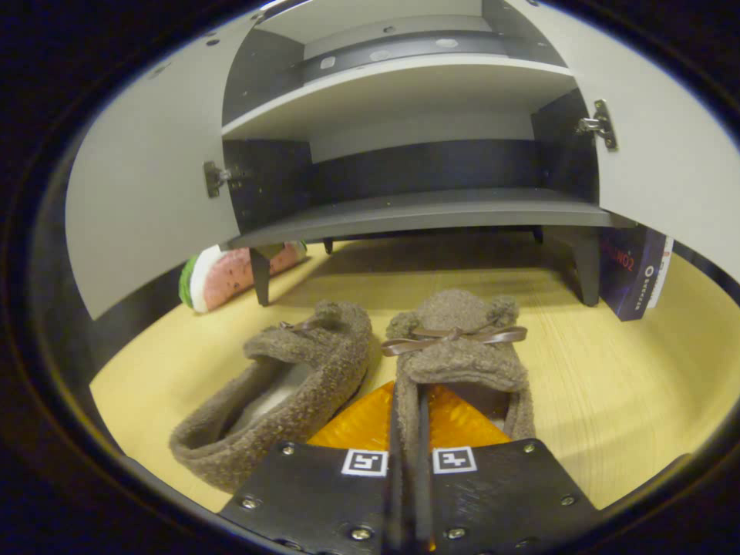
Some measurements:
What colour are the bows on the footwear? The bows are brown.
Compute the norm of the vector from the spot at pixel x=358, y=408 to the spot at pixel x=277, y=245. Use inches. The distance of the spot at pixel x=358, y=408 from the spot at pixel x=277, y=245 is about 11.3 in.
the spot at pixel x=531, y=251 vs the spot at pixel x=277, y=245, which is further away Between the spot at pixel x=531, y=251 and the spot at pixel x=277, y=245, the object deeper in the scene is the spot at pixel x=531, y=251.
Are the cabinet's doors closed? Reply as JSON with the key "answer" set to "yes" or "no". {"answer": "no"}
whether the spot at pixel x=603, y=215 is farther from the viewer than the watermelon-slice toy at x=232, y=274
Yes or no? no
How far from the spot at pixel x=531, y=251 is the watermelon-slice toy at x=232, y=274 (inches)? distance from the watermelon-slice toy at x=232, y=274 to the spot at pixel x=531, y=251 is roughly 22.6 in
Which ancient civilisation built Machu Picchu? Machu Picchu was built by the Inca.
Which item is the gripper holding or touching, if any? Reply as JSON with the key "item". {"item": "fuzzy slipper"}
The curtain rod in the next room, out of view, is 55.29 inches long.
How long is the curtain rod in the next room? The curtain rod is 55.29 inches long.
